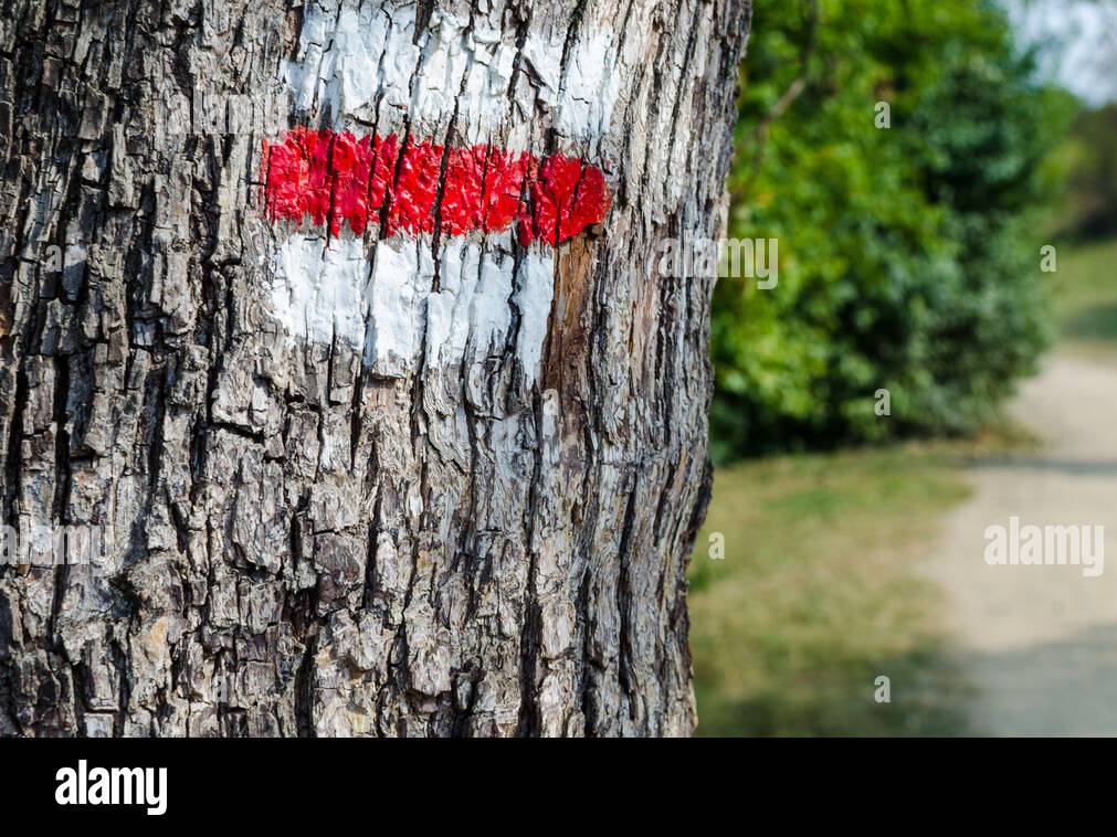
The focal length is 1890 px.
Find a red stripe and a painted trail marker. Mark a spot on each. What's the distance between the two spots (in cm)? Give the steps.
Red stripe: at (415, 188), depth ≈ 57.4 cm
Painted trail marker: at (429, 188), depth ≈ 57.5 cm
Offset in the image plane ≈ 0.4 cm
Depth offset = 57.5 - 57.4 = 0.1 cm
Total distance = √(offset in the image plane² + depth offset²) = √(0.4² + 0.1²) = 0.4 cm
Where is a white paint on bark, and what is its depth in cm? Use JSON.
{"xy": [444, 73], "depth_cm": 57.4}
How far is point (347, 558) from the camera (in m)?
0.572
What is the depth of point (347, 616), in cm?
57.3
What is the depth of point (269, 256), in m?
0.567
